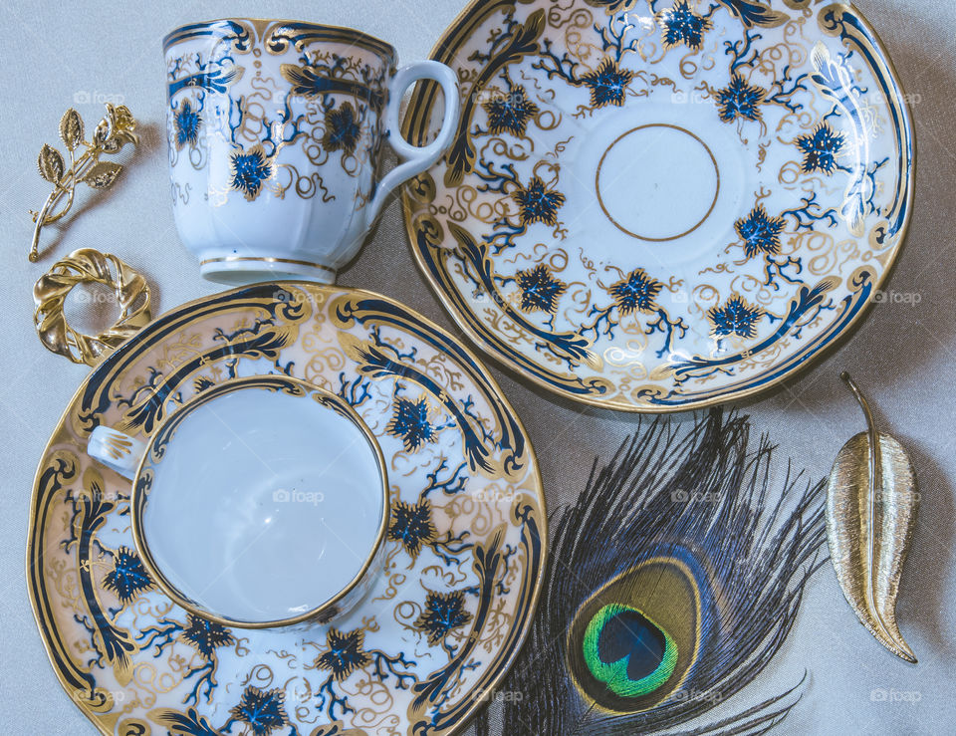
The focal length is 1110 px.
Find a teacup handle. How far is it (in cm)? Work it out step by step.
Pixel: (393, 130)
Opposite edges: (369, 226), (441, 63)
Apparent span = sqrt((441 - 369)**2 + (226 - 63)**2) = 178 px
Physical span ~ 4.7 cm
Depth = focal length * physical span / apparent span = 1110 * 4.7 / 178 = 29.3 cm
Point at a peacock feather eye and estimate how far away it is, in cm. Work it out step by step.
Pixel: (640, 633)
Opposite edges: (591, 701), (694, 560)
Apparent span = sqrt((694 - 591)**2 + (701 - 560)**2) = 175 px
Physical span ~ 4.9 cm
Depth = focal length * physical span / apparent span = 1110 * 4.9 / 175 = 31.1 cm
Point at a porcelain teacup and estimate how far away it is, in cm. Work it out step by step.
Pixel: (257, 501)
Opposite edges: (87, 450), (382, 540)
Apparent span = sqrt((382 - 87)**2 + (540 - 450)**2) = 308 px
Physical span ~ 8.1 cm
Depth = focal length * physical span / apparent span = 1110 * 8.1 / 308 = 29.2 cm
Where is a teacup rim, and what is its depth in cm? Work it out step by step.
Pixel: (145, 546)
Opposite edges: (147, 570), (372, 434)
Apparent span = sqrt((372 - 147)**2 + (570 - 434)**2) = 263 px
Physical span ~ 6.2 cm
Depth = focal length * physical span / apparent span = 1110 * 6.2 / 263 = 26.2 cm
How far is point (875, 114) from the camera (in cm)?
30.9
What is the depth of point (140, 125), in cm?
32.8
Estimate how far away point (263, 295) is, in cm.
29.4
